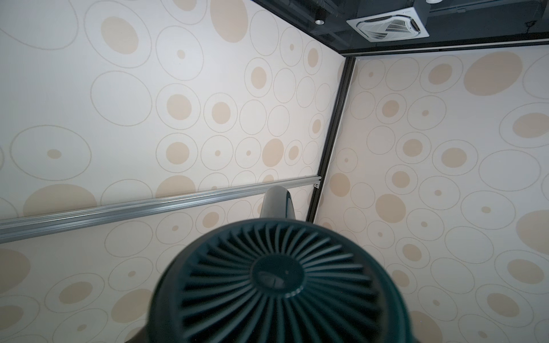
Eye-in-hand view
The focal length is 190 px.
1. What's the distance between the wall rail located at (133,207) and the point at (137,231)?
Best guess: 3.6 inches.
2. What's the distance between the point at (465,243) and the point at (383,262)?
Best guess: 10.7 inches.
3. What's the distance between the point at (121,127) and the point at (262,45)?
Best guess: 16.7 inches.
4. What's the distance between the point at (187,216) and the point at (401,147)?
Best guess: 30.5 inches.
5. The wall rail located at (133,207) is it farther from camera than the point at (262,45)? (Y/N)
N
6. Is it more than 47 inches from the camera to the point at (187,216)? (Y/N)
N
